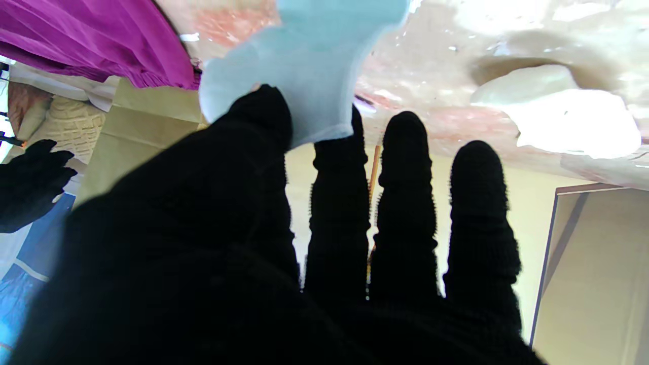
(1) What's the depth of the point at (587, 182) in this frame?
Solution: 38.9 centimeters
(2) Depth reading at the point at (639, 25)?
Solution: 11.7 centimeters
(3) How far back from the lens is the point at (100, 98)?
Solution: 79.7 centimeters
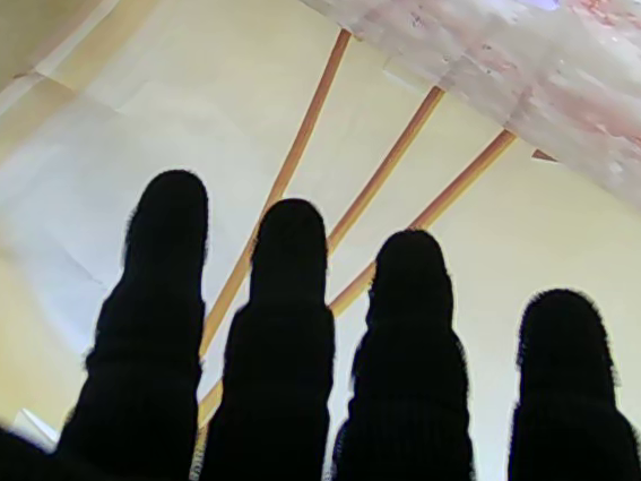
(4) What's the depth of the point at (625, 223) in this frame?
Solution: 46.4 centimeters
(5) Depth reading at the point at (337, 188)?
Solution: 53.1 centimeters
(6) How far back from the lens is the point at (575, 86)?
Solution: 33.2 centimeters
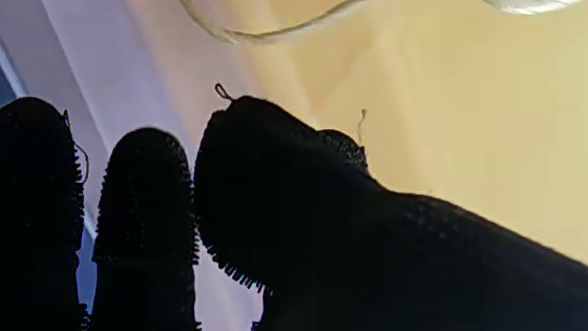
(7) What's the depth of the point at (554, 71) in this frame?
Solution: 38.1 centimeters
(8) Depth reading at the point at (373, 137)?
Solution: 33.9 centimeters
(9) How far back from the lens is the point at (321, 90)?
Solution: 32.4 centimeters
